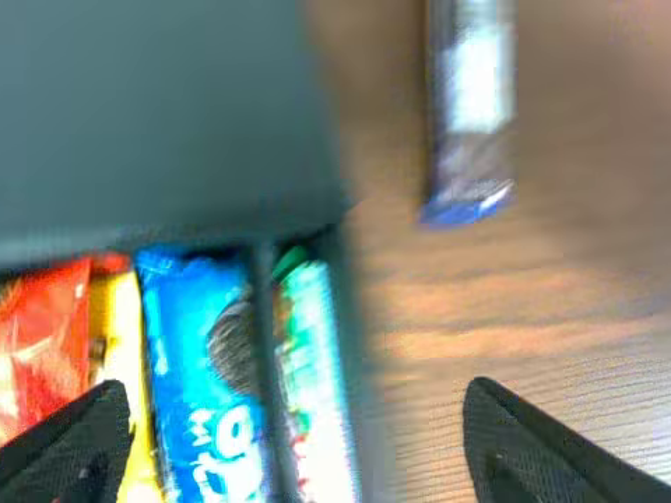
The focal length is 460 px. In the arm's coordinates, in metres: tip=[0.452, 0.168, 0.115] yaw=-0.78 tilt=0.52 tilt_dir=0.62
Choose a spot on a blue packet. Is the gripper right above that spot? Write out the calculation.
Blue packet: at (208, 384)
Going straight down, the gripper lands at: (270, 356)
Error right in the picture: about -0.024 m
Error up in the picture: about -0.010 m
Picture right, in the arm's axes = (cos(yaw), sin(yaw)) = (cos(-0.78), sin(-0.78)) = (0.711, -0.703)
Picture up, in the arm's axes = (-sin(yaw), cos(yaw)) = (0.703, 0.711)
Move = error right * picture right + error up * picture up = -0.024 * (0.711, -0.703) + (-0.010) * (0.703, 0.711) = (-0.024, 0.010) m
New position = tip + move = (0.452, 0.168) + (-0.024, 0.010) = (0.428, 0.178) m
Distance to move = sqrt((-0.024)^2 + 0.010^2) = 0.026 m
Lined up (within 0.02 m)? 0.026 >= 0.02, so no
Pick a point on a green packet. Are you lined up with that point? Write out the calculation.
Green packet: at (309, 355)
Going straight down, the gripper lands at: (270, 356)
Error right in the picture: about 0.016 m
Error up in the picture: about -0.001 m
Picture right, in the arm's axes = (cos(yaw), sin(yaw)) = (cos(-0.78), sin(-0.78)) = (0.711, -0.703)
Picture up, in the arm's axes = (-sin(yaw), cos(yaw)) = (0.703, 0.711)
Move = error right * picture right + error up * picture up = 0.016 * (0.711, -0.703) + (-0.001) * (0.703, 0.711) = (0.011, -0.012) m
New position = tip + move = (0.452, 0.168) + (0.011, -0.012) = (0.463, 0.156) m
Distance to move = sqrt(0.011^2 + (-0.012)^2) = 0.016 m
Lined up (within 0.02 m)? 0.016 < 0.02, so yes
